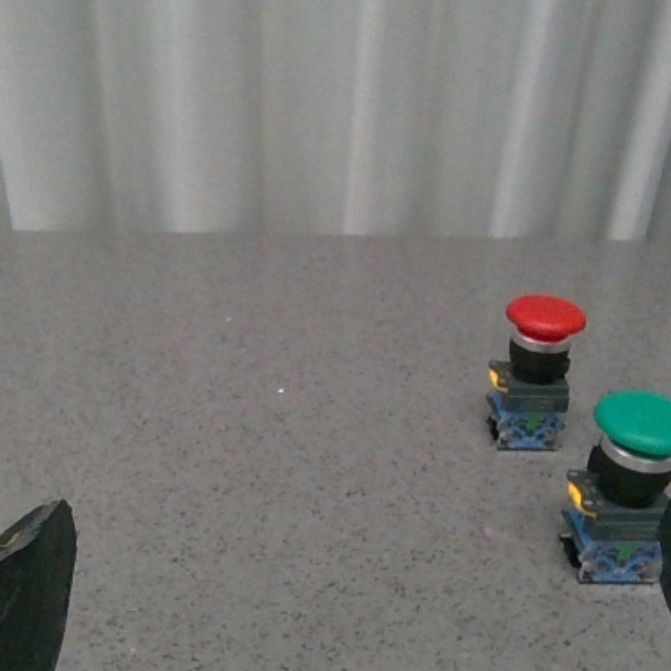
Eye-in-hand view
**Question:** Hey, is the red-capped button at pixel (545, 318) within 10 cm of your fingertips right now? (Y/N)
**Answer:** N

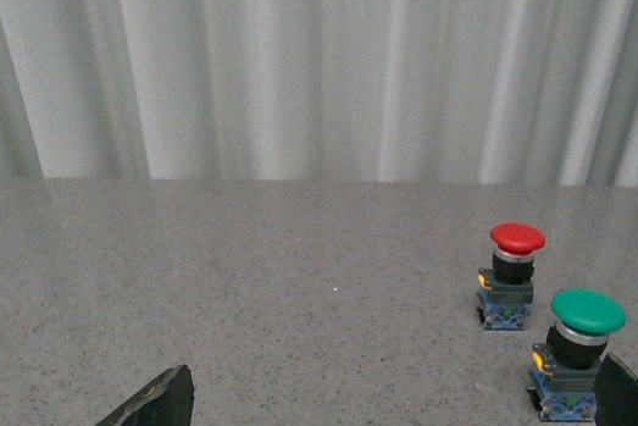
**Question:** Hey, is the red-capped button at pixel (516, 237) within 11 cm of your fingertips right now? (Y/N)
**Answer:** N

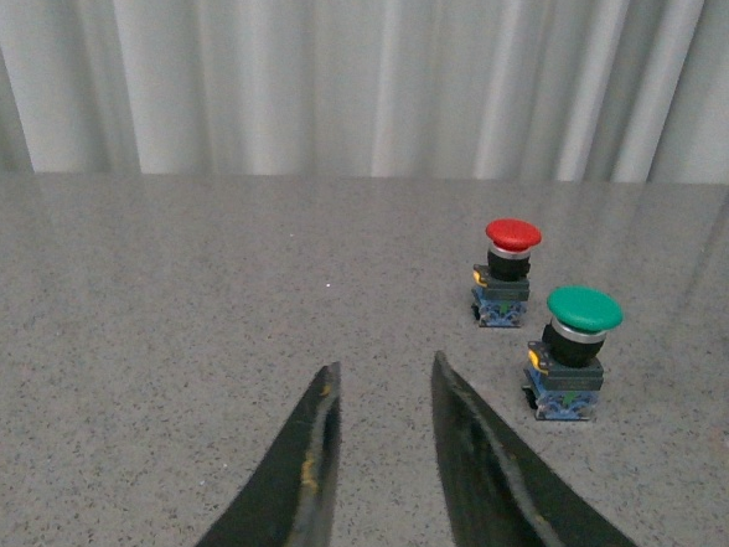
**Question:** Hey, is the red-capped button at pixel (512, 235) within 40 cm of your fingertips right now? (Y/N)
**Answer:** Y

